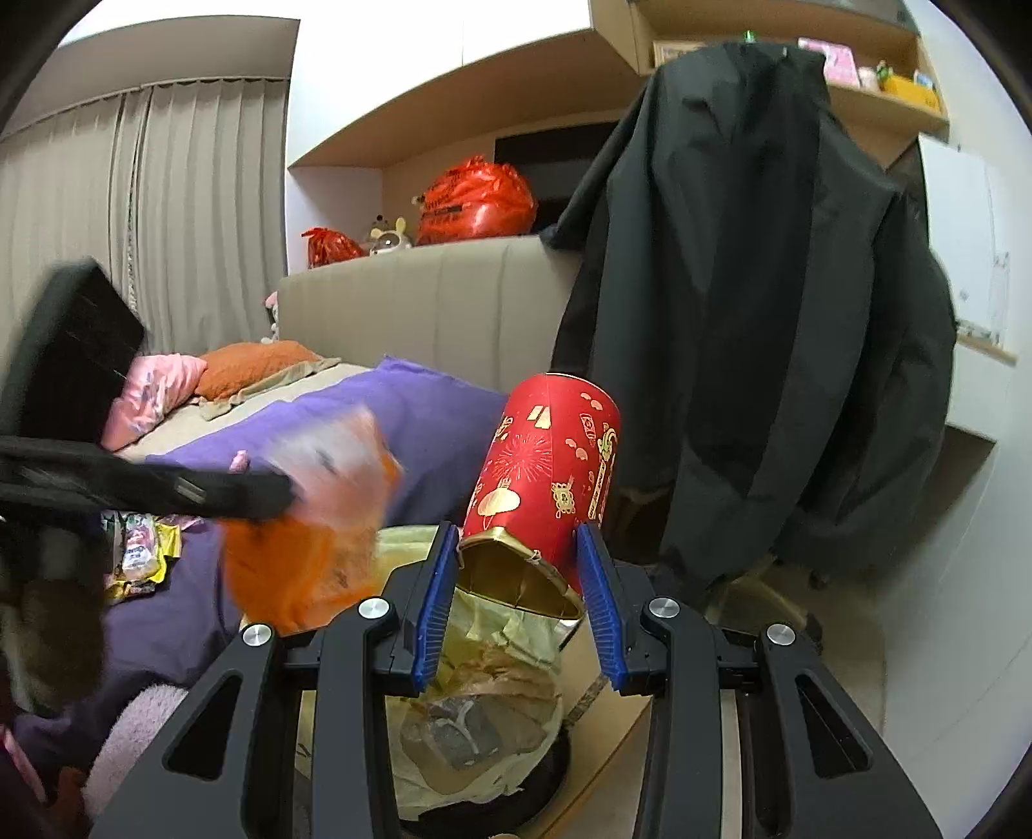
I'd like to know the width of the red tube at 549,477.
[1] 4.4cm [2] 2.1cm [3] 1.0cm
1

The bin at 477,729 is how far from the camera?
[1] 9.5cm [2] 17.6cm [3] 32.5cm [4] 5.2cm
2

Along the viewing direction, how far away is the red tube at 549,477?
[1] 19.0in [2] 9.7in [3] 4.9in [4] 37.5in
3

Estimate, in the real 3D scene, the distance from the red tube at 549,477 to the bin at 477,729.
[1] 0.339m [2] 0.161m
2

